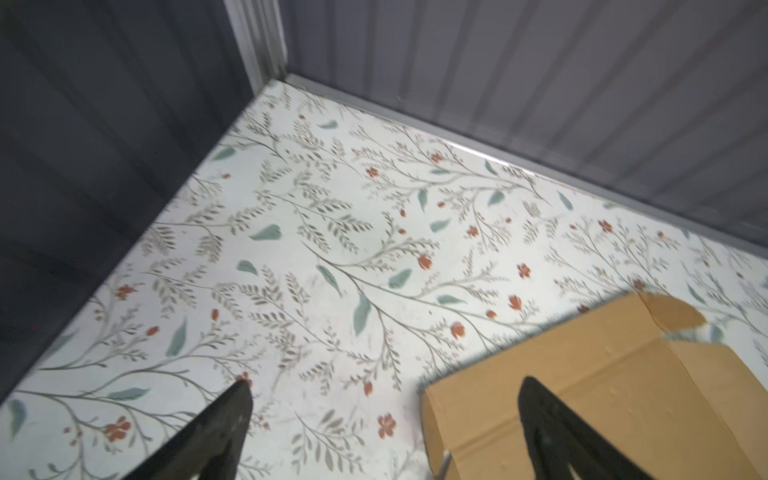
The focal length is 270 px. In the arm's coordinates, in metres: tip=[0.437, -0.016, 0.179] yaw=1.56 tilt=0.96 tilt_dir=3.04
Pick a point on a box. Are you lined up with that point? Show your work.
Box: pixel (623, 395)
Where the gripper would land if lowered vertically: (358, 396)
Gap right in the picture ≈ 0.263 m
Gap up in the picture ≈ -0.002 m
Picture right, in the arm's axes = (cos(yaw), sin(yaw)) = (cos(1.56), sin(1.56)) = (0.011, 1.000)
Picture up, in the arm's axes = (-sin(yaw), cos(yaw)) = (-1.000, 0.011)
Move = gap right × picture right + gap up × picture up = 0.263 × (0.011, 1.000) + (-0.002) × (-1.000, 0.011) = (0.005, 0.263) m
Target = tip + move = (0.437, -0.016) + (0.005, 0.263) = (0.442, 0.247) m
Distance to move = √(0.005² + 0.263²) = 0.263 m
Lined up (within 0.02 m)? 0.263 ≥ 0.02, so no
